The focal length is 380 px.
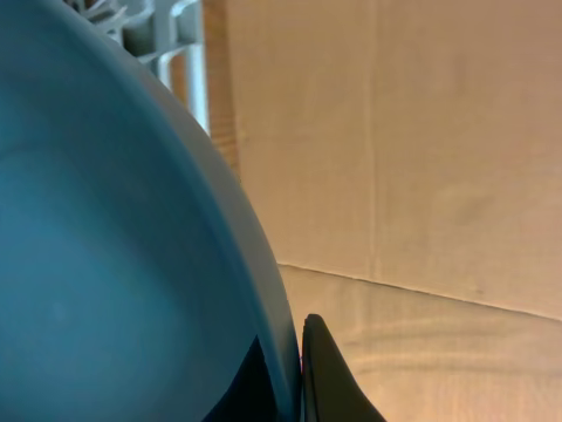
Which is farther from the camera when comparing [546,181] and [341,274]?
[341,274]

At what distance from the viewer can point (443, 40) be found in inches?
11.60

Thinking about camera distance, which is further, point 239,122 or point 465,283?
point 239,122

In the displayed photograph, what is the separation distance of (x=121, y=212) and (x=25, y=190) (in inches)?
1.47

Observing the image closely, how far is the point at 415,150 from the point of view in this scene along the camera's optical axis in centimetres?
32.6

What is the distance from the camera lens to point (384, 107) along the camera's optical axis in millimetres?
335

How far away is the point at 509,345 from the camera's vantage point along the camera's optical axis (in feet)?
1.03

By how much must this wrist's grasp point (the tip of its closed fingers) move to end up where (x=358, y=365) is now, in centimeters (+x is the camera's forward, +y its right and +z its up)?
(32.3, 8.6, -13.5)

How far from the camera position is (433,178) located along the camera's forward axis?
1.058 feet

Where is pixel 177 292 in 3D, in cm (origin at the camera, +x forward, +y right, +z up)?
(11.5, -3.1, -2.5)

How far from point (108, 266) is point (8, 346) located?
0.06 meters

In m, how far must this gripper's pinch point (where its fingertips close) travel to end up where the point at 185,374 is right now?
0.04

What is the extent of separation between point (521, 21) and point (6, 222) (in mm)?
323

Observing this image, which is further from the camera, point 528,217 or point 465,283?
point 465,283

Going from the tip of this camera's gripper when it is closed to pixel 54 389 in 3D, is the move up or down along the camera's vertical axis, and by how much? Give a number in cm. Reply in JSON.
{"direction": "down", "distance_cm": 3.0}

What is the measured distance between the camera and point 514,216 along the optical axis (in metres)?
0.29

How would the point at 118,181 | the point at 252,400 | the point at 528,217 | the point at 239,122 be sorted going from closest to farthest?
the point at 252,400
the point at 118,181
the point at 528,217
the point at 239,122

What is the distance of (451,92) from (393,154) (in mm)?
68

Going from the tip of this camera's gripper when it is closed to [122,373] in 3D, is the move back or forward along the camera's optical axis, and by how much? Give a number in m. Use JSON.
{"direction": "forward", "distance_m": 0.032}

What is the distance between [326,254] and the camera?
1.351 feet

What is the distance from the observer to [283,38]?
0.38m

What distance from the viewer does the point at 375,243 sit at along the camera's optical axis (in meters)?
0.37

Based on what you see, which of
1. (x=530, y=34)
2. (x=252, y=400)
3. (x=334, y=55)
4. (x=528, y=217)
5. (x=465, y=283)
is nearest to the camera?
(x=252, y=400)

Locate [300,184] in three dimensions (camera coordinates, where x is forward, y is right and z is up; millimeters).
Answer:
(411, 21, 28)

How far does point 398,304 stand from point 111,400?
29.7 centimetres

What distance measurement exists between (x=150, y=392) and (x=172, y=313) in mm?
31

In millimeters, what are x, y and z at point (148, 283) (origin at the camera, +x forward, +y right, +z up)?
(118, -41, -22)
